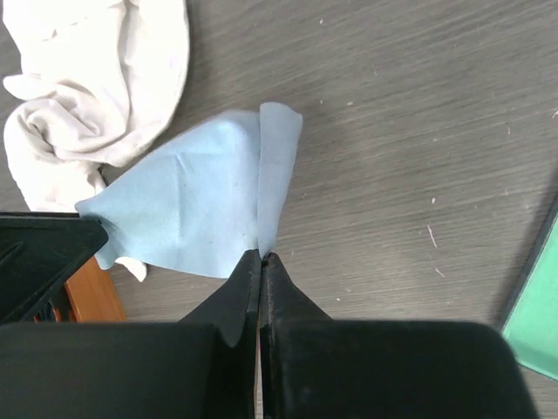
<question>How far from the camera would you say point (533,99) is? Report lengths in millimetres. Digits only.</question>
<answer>237</answer>
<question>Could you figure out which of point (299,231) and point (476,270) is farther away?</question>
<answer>point (299,231)</answer>
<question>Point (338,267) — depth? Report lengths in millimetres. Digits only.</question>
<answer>295</answer>
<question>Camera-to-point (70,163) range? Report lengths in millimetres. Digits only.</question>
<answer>362</answer>
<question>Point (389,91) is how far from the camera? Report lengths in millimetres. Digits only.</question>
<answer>267</answer>
